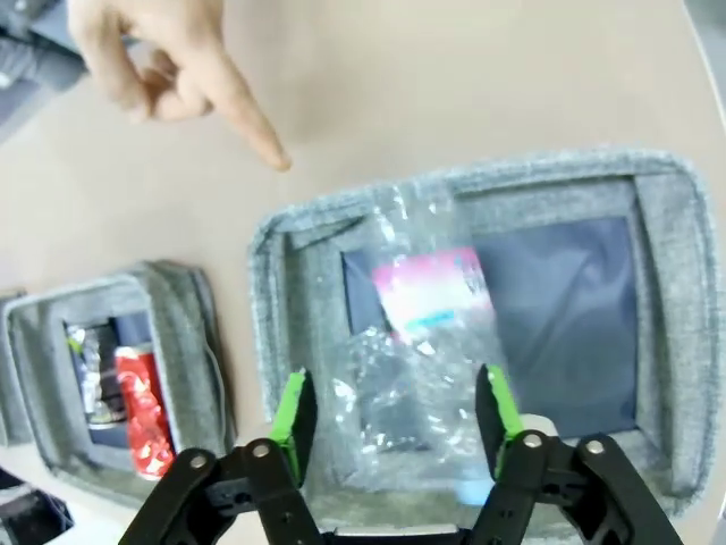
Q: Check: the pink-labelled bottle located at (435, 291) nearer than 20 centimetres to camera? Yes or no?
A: no
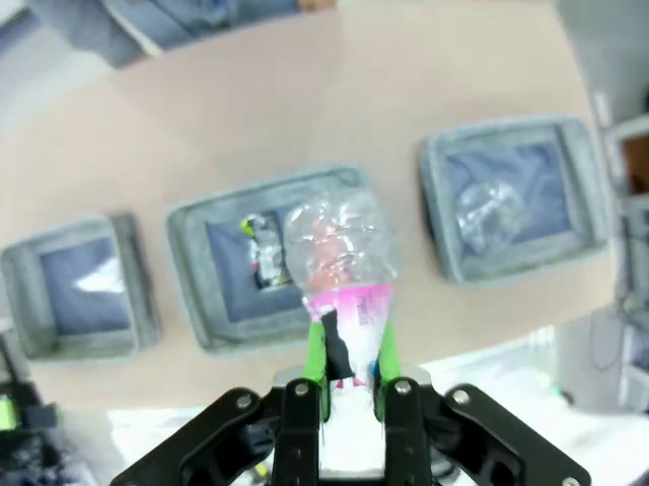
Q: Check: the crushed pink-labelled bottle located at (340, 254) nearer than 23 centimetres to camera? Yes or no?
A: yes
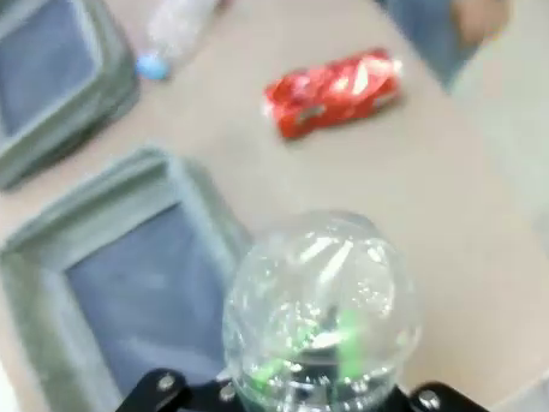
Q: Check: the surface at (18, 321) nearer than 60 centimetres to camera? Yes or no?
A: yes
